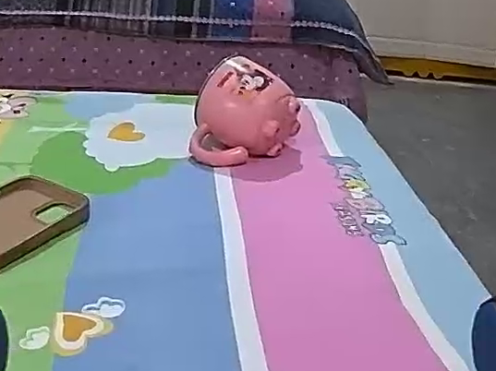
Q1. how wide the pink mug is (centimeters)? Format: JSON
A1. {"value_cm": 8.3}

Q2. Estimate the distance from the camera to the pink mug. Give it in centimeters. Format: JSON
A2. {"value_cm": 47.5}

